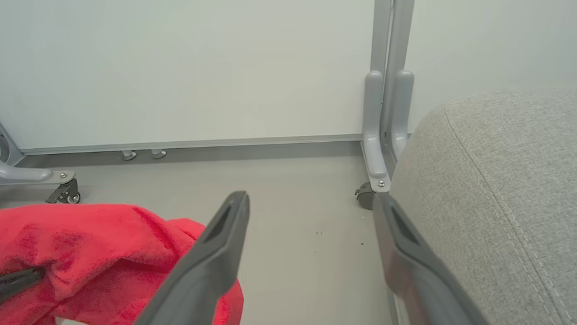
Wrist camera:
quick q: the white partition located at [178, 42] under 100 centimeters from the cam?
yes
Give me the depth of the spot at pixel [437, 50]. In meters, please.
0.645 meters
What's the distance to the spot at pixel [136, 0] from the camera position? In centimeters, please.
62.4 centimeters
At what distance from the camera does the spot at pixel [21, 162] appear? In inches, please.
34.7 inches
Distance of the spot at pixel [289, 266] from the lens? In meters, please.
0.571 meters
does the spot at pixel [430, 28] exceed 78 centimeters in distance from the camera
no
